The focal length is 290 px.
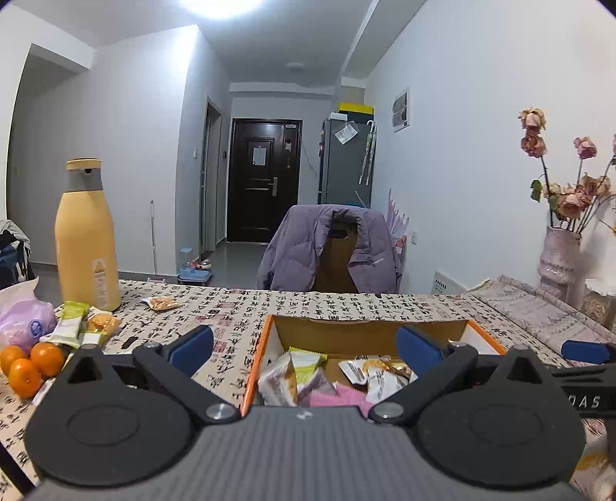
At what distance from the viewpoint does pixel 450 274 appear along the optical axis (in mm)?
1440

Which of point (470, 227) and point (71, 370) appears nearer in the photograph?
point (71, 370)

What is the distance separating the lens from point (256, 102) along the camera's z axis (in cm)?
422.5

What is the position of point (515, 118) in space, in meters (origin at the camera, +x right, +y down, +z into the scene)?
(0.861, -0.570, 0.845)

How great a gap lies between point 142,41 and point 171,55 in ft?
1.57

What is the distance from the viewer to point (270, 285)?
1287mm

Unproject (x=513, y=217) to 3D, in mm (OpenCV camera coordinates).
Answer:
(840, -158, 940)

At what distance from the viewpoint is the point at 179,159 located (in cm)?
248.1

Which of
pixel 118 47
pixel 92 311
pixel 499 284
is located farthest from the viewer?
pixel 118 47

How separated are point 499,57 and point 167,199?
2.76m

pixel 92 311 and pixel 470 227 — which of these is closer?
pixel 92 311

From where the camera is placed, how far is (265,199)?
4.68m

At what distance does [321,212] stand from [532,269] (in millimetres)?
906

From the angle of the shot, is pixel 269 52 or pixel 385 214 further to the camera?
pixel 269 52

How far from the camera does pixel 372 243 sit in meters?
1.24

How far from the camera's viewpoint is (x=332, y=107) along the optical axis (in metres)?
4.07

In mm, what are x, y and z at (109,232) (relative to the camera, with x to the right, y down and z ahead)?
(-392, -48, 476)

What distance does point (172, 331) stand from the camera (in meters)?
0.45

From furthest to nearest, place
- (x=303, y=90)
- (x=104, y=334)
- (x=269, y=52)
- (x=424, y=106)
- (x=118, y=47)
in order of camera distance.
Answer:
(x=303, y=90) > (x=269, y=52) > (x=118, y=47) > (x=424, y=106) > (x=104, y=334)

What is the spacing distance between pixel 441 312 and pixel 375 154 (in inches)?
104.18

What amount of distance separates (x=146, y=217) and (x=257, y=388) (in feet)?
9.01

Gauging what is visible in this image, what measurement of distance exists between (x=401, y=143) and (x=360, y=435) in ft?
8.11

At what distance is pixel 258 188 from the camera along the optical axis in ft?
15.19
